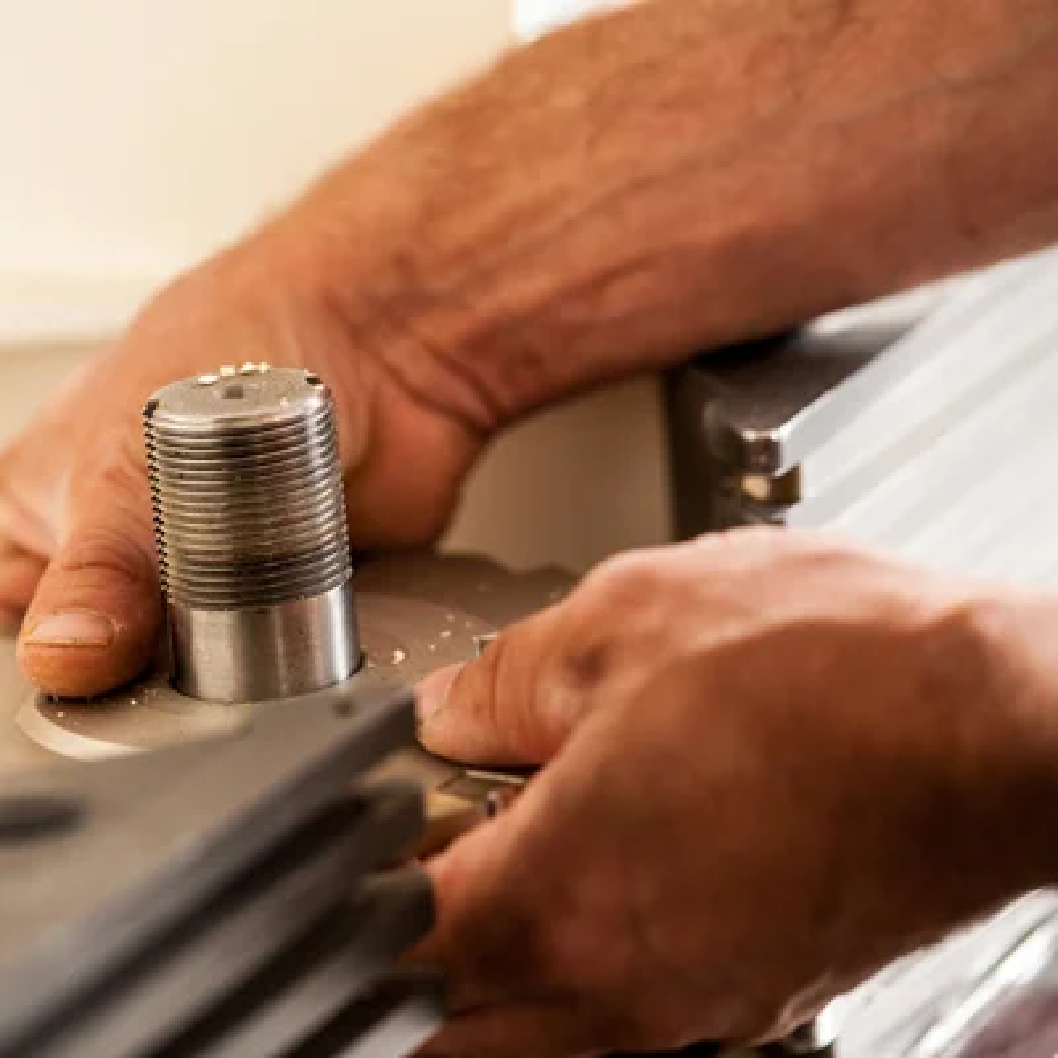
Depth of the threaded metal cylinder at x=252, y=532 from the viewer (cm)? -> about 49.9 centimeters
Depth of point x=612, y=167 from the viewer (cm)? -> about 62.5 centimeters
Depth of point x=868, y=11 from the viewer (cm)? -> about 61.4 centimeters
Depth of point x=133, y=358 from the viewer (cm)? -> about 62.1 centimeters
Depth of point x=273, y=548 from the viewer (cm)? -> about 50.1 centimeters
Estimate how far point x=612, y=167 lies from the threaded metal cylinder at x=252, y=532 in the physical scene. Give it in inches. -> about 6.4 inches
